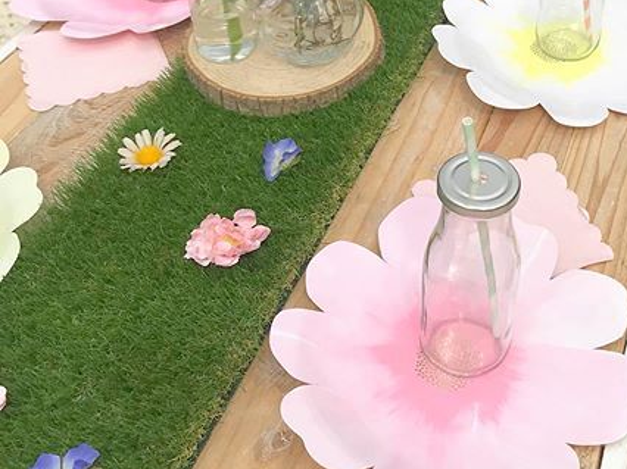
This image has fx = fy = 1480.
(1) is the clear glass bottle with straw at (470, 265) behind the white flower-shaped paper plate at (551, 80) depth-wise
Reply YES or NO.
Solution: NO.
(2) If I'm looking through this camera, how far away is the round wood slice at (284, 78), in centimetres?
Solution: 135.7 cm.
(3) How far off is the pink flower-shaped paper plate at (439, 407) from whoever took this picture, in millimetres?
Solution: 1114 mm.
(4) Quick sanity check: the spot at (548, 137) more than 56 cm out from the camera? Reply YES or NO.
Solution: YES.
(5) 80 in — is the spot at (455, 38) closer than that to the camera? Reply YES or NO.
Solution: YES.
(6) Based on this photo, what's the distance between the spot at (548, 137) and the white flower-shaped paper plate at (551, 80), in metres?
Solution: 0.070 m.
